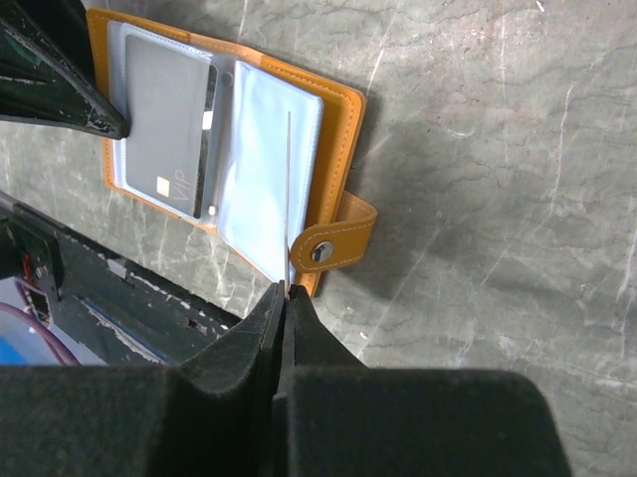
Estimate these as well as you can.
Quick check: fingertips to the card holder at x=329, y=243, along the approach axis, how far? Reply in plain English.
=> Approx. 2.2 cm.
In this wrist-cam shot, is the card holder at x=329, y=243 right of the fingers? Yes or no?
=> yes
